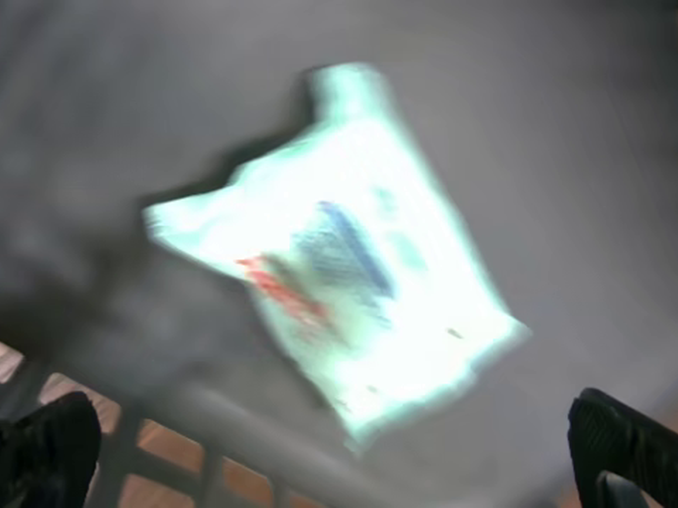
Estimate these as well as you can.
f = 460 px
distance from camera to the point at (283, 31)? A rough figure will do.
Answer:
15 cm.
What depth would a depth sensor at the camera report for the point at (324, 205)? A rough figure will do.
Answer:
17 cm.
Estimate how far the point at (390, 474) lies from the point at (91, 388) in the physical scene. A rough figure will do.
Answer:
15 cm.
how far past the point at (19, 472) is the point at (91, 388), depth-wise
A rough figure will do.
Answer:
11 cm.
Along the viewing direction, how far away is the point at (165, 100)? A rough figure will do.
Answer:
15 cm.
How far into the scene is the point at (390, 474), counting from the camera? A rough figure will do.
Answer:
24 cm.
